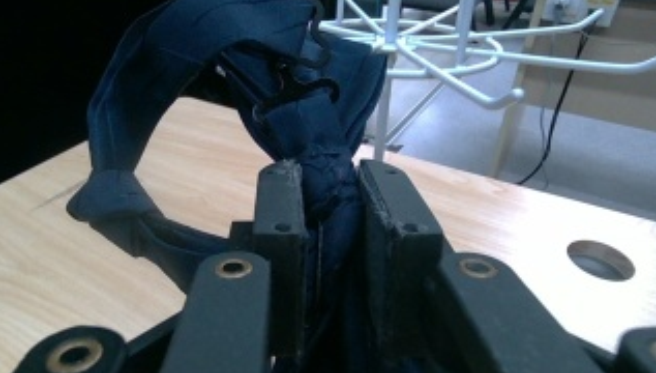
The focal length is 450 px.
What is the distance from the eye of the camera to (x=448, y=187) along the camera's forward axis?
47.2cm

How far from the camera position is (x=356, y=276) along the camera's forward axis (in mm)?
93

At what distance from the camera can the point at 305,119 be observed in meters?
0.110

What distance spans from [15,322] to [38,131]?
83.6cm

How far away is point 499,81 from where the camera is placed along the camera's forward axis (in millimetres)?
2371

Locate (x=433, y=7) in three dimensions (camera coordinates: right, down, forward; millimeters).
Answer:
(683, -1170, 2960)

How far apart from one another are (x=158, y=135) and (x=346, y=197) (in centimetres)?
49.7

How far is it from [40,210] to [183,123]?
0.209 metres

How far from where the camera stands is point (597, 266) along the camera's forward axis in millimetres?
388

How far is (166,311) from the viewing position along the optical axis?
0.324 m

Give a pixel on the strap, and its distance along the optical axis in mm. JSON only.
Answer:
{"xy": [166, 73], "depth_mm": 117}

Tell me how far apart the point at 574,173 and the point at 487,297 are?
72.12 inches

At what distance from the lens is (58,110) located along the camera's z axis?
39.89 inches

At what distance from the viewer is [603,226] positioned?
0.431m

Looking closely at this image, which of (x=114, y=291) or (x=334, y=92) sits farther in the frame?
(x=114, y=291)

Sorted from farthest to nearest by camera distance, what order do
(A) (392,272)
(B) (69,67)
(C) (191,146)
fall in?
(B) (69,67), (C) (191,146), (A) (392,272)

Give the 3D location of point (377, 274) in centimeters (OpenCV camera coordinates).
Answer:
(0.9, 1.6, 8.4)

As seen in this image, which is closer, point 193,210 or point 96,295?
point 96,295
